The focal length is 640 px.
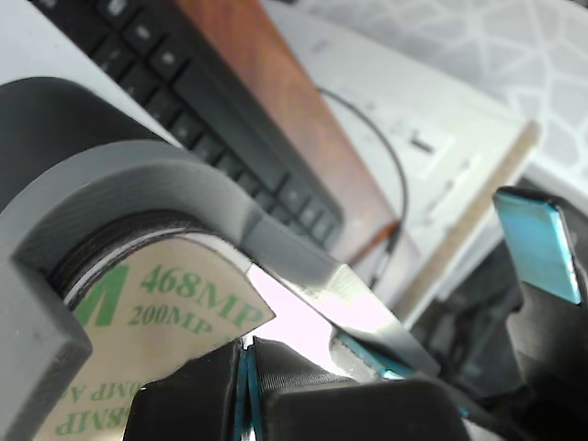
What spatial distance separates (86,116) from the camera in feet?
0.377

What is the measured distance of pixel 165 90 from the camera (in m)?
0.471

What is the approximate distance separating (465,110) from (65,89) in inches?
66.84

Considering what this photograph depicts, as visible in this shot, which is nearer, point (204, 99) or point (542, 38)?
point (204, 99)

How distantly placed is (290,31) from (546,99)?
899 millimetres

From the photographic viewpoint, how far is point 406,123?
170.3 centimetres

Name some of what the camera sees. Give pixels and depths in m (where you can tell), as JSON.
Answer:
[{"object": "grey fixture", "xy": [138, 189], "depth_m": 0.100}, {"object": "protective film", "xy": [169, 317]}, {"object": "thin cable", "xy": [394, 158]}, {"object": "black keyboard", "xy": [185, 84], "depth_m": 0.486}]

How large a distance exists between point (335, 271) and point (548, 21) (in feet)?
7.426

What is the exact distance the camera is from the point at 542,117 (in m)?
1.989

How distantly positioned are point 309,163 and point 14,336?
2.026ft

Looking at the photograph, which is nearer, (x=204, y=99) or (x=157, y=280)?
(x=157, y=280)

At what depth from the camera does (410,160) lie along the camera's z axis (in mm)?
1654

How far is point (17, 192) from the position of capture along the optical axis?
0.319 feet

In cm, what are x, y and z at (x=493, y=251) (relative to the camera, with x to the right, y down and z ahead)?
(65.9, 5.5, 212.8)

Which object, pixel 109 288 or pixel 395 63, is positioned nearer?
pixel 109 288

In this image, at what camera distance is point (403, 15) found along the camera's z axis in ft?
6.871

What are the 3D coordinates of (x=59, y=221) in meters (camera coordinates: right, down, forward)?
(-0.038, -0.002, 0.091)

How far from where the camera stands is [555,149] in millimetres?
1979
